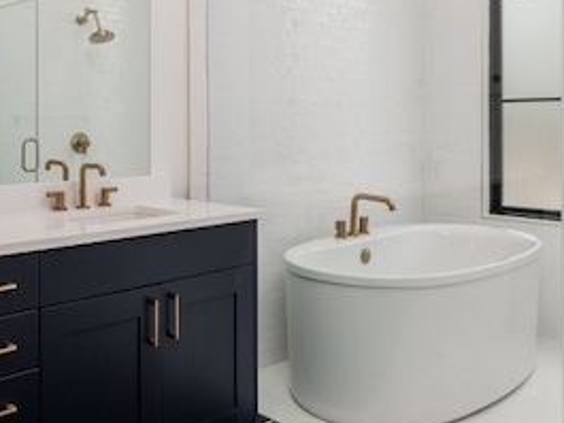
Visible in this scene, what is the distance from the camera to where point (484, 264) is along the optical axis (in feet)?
9.11

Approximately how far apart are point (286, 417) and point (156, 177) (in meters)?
1.10

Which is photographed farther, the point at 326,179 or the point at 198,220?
the point at 326,179

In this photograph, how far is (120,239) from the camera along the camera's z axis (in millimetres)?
1978

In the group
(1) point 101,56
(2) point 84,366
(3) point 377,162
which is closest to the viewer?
(2) point 84,366

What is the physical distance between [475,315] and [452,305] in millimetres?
111

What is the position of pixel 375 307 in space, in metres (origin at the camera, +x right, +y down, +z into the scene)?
(0.34, 0.35, 2.71)

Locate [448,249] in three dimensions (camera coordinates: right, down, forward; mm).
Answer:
(650, 140, 2884)

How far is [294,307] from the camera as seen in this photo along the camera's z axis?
9.59ft

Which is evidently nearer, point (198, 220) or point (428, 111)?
point (198, 220)

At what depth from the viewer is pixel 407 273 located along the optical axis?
9.80 ft

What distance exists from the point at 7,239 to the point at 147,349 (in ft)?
1.94

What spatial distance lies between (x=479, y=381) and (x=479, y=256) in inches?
18.9

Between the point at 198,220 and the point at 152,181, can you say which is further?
the point at 152,181

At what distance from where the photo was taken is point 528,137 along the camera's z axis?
7.89 ft

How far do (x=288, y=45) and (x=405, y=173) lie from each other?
0.78 metres

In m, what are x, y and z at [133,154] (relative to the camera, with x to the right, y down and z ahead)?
(-0.62, -0.24, 2.70)

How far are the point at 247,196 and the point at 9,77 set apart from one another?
1231 millimetres

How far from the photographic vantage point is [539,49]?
7.65 feet

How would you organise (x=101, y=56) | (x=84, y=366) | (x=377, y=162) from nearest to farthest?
(x=84, y=366), (x=101, y=56), (x=377, y=162)

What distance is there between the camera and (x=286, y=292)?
3.05 metres

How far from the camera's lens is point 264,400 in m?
3.00

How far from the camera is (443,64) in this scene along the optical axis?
106 inches
